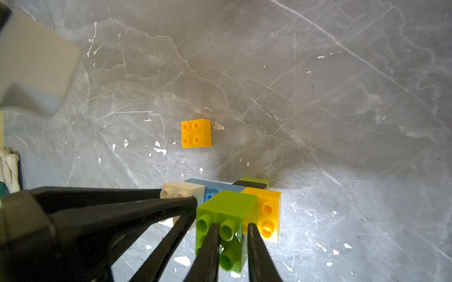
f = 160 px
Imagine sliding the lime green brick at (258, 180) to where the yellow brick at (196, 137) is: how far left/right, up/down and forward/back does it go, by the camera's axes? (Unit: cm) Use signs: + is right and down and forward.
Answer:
(-6.7, -4.3, 1.1)
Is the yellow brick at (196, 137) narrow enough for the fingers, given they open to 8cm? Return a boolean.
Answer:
true
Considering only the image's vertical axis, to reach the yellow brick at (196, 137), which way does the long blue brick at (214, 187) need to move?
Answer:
up
